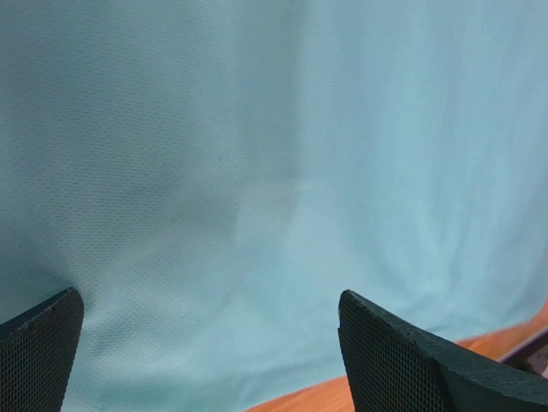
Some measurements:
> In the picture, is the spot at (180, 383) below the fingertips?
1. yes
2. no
1. yes
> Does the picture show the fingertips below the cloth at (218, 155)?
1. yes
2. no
1. yes
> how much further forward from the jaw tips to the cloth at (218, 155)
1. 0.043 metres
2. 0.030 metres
1. 0.043 metres
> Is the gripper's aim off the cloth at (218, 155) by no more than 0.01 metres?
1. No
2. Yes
1. No
